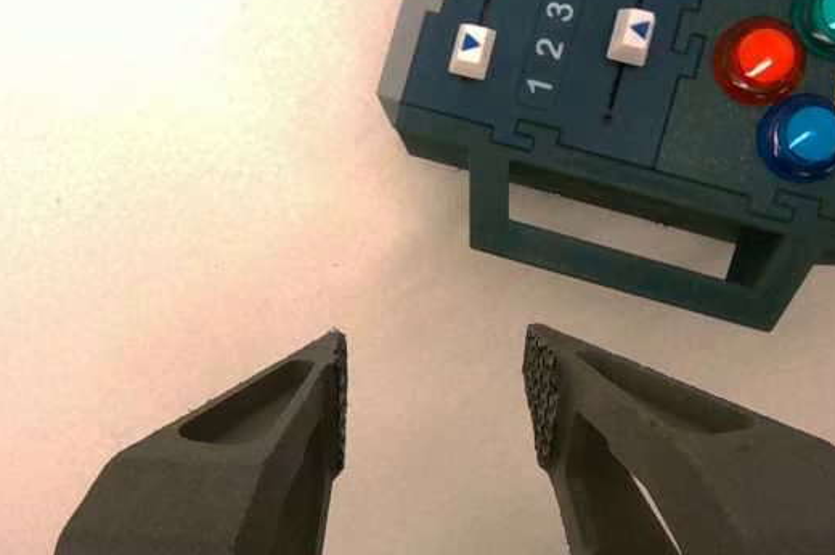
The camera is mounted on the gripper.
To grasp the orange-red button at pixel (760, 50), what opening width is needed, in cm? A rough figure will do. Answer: 3 cm.
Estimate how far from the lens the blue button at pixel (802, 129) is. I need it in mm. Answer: 246 mm.
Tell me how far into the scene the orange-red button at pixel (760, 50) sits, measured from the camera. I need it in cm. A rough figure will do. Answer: 25 cm.
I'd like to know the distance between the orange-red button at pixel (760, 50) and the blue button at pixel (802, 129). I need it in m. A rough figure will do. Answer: 0.03 m.
